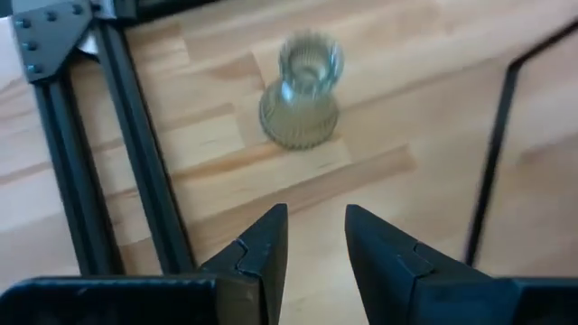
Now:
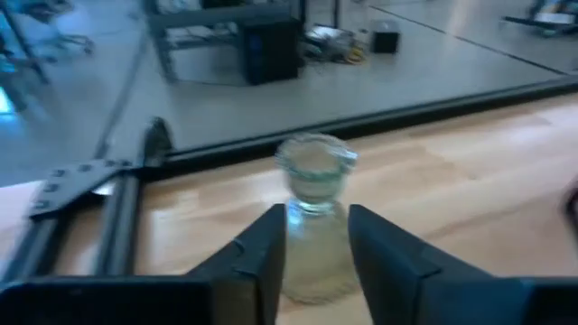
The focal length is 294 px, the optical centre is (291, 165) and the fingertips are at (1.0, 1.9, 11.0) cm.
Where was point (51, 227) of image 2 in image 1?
[59, 91]
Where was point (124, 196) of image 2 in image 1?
[114, 54]
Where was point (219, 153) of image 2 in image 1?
out of view
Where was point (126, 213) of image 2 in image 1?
[126, 75]
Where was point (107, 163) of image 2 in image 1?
[73, 9]
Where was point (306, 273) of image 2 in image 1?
[294, 130]
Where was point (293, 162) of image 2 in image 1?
[288, 61]
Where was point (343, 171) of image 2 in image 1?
[332, 79]
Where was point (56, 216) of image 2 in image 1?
[57, 79]
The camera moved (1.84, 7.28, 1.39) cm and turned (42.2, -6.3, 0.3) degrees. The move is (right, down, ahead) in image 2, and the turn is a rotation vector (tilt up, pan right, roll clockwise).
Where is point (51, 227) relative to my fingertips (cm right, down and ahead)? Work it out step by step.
Same point in image 1: (59, 91)
Lens distortion: small
Corrected for the turn = (59, 91) rotated by (-42.2, 6.3, -0.3) degrees = (89, 320)
Disparity in y = 320 − 227 = 93 px
Pixels from centre = 320 − 165 = 155 px
Depth = (focal length × move down − pixels from centre × move ahead) ÷ disparity = (294 × 7.28 − 155 × 1.39) ÷ 93 = (2140.32 − 215.45) ÷ 93 = 1924.87 ÷ 93 = 20.7 cm
Right of the camera ≈ -17.2 cm
Down from the camera ≈ 4.5 cm
Offset = (right, down, depth) − fingertips = (-17.2, 4.5, 20.7) − (1.0, 1.9, 11.0) = (-18.2, 2.6, 9.7) cm
Between the fingers? no
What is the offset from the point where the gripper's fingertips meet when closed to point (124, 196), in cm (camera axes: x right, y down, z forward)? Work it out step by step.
Same point in image 1: (114, 54)
Lens distortion: small
Corrected for the turn = (114, 54) rotated by (-42.2, 6.3, -0.3) degrees = (155, 282)
Disparity in y = 282 − 196 = 86 px
Pixels from centre = 282 − 165 = 117 px
Depth = (focal length × move down − pixels from centre × move ahead) ÷ disparity = (294 × 7.28 − 117 × 1.39) ÷ 86 = (2140.32 − 162.63) ÷ 86 = 1977.69 ÷ 86 = 23.0 cm
Right of the camera ≈ -13.2 cm
Down from the camera ≈ 2.5 cm
Offset = (right, down, depth) − fingertips = (-13.2, 2.5, 23.0) − (1.0, 1.9, 11.0) = (-14.2, 0.6, 12.0) cm
Between the fingers? no
